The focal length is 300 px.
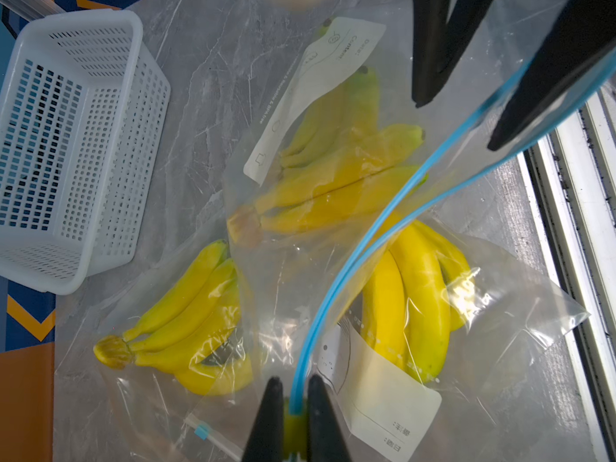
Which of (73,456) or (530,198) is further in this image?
(73,456)

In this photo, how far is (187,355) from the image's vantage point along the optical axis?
1.174 ft

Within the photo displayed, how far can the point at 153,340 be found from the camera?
0.358 m

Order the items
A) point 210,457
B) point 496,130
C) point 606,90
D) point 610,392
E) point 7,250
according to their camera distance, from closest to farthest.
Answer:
point 496,130, point 610,392, point 606,90, point 210,457, point 7,250

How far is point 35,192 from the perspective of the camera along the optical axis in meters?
0.480

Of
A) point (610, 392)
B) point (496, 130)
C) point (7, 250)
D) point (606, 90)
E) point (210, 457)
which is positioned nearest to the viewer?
point (496, 130)

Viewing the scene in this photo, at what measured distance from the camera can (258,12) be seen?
436 millimetres

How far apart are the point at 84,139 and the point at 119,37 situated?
199 millimetres

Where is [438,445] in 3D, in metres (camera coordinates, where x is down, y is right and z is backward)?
(0.203, 0.131, -0.310)

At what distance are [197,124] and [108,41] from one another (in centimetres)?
16.4

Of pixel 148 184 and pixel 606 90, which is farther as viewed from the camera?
pixel 148 184

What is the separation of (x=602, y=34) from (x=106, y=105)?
2.054ft

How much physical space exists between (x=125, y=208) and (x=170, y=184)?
7.2 centimetres

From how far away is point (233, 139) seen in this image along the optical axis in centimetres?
42.4

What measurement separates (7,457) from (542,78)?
717 millimetres

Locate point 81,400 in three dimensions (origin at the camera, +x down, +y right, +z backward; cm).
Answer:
(24.7, -35.4, -45.5)

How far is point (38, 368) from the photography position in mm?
486

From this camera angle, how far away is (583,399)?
285 mm

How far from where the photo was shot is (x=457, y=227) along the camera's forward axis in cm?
32.7

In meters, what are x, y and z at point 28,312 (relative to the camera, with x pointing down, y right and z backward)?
(0.128, -0.471, -0.485)

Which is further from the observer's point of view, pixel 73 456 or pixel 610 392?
pixel 73 456

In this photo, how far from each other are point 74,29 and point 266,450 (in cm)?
57.8

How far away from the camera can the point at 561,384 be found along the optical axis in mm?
289
